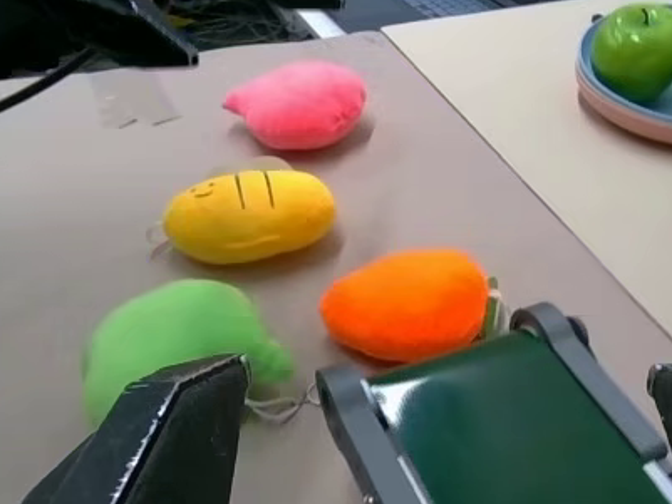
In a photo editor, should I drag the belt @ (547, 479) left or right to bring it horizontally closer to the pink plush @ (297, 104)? Left.
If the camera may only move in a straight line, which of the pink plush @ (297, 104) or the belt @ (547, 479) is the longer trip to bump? The pink plush.
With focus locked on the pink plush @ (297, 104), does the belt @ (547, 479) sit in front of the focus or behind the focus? In front of the focus.
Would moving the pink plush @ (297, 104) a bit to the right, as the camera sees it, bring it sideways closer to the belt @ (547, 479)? Yes.
